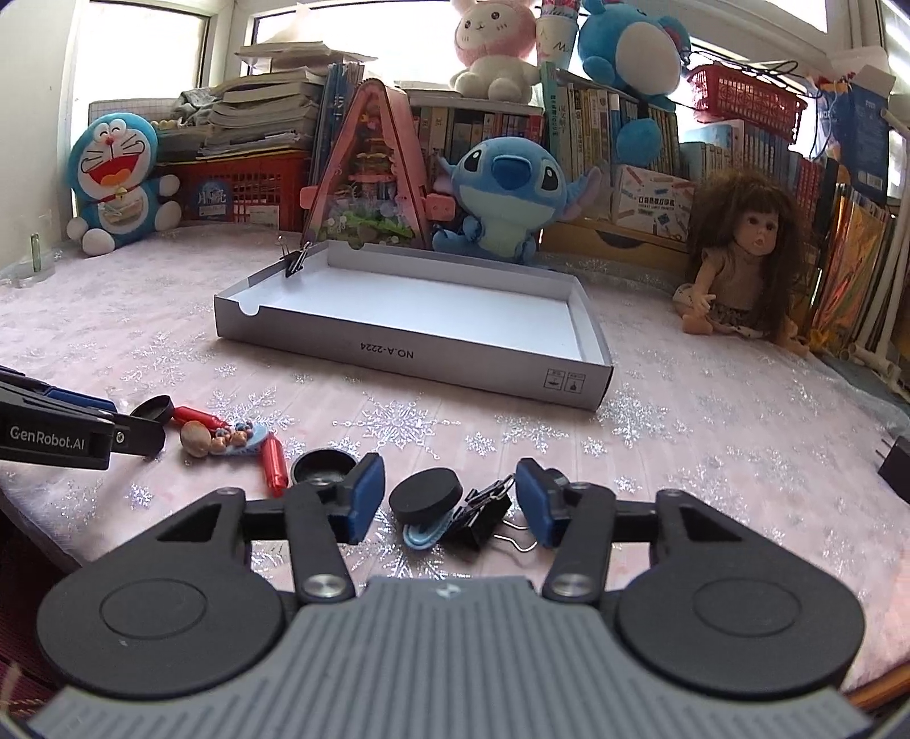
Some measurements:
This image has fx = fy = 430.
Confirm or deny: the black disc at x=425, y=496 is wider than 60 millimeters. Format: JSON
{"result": false}
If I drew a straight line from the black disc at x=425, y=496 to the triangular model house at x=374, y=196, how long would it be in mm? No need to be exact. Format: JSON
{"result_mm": 460}
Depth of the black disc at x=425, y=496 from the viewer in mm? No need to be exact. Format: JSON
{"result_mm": 178}
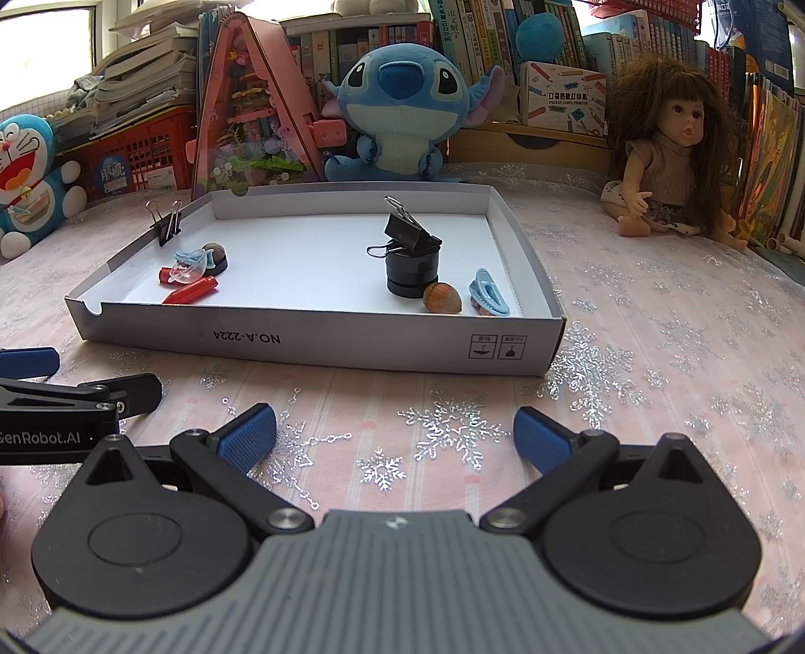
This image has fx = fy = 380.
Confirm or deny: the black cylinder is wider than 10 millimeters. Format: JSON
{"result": true}
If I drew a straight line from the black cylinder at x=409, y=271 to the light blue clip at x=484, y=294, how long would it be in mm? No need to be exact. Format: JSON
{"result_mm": 47}
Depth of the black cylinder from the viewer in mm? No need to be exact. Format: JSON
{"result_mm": 226}
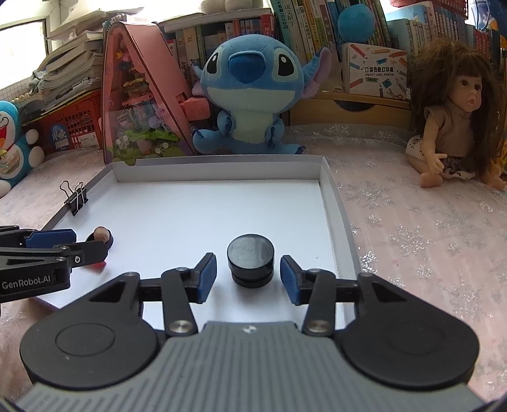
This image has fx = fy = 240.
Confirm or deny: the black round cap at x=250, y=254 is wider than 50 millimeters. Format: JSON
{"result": false}
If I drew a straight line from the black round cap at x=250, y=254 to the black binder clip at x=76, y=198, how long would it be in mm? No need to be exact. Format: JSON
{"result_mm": 233}
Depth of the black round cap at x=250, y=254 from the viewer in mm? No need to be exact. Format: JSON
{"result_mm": 161}
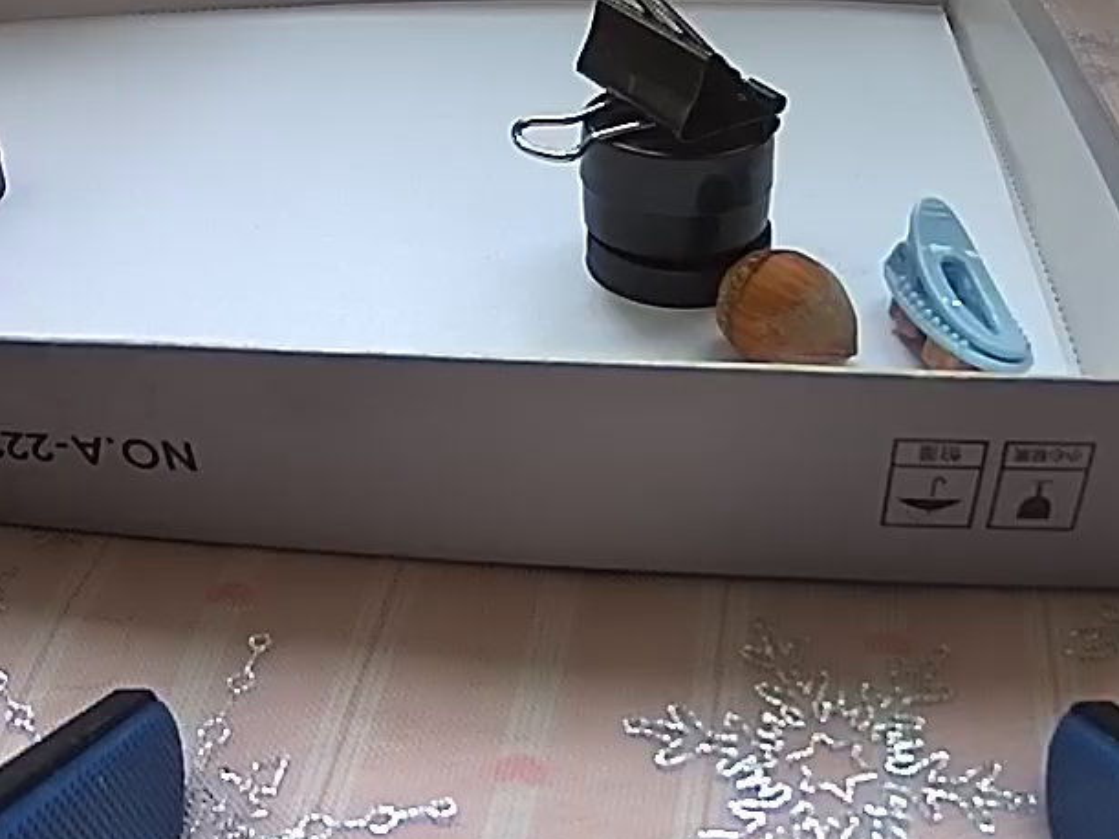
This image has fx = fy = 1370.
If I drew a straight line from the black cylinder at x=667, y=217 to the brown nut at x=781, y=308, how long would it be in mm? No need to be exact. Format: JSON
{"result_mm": 28}
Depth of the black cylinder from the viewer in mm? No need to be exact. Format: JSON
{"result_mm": 227}
